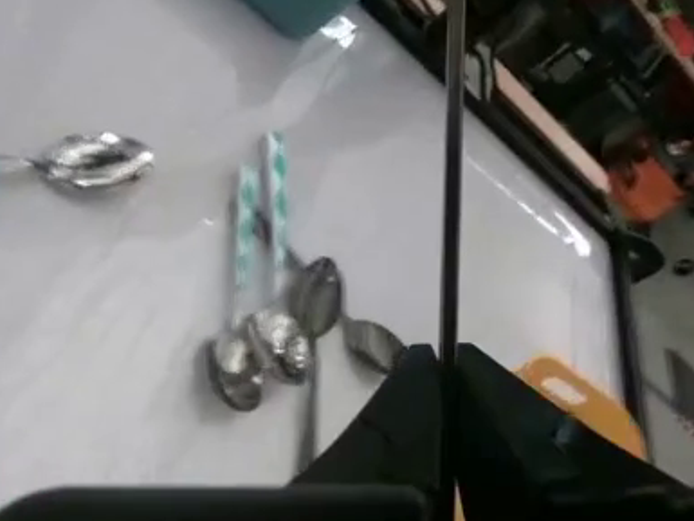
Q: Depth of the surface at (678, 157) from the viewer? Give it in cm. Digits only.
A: 308.8
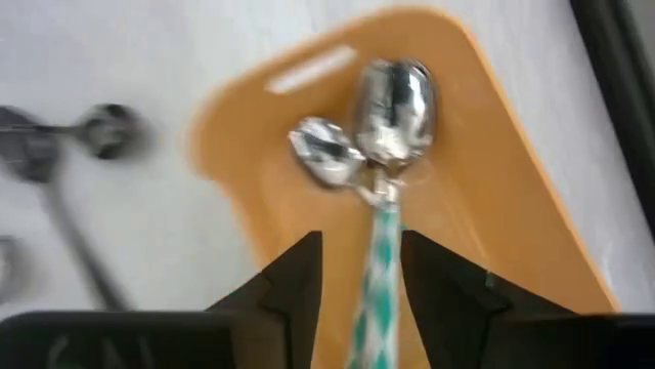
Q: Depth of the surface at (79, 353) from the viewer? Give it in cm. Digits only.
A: 3.5
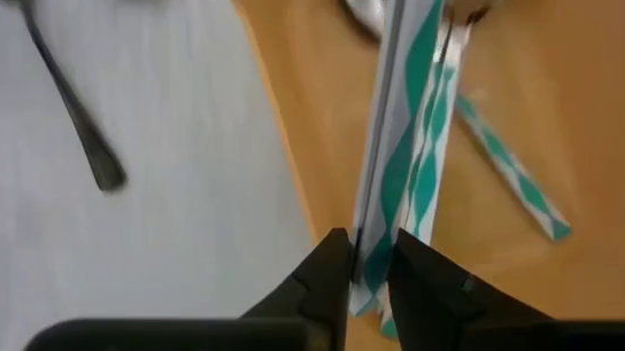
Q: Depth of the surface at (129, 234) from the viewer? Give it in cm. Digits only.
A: 22.8
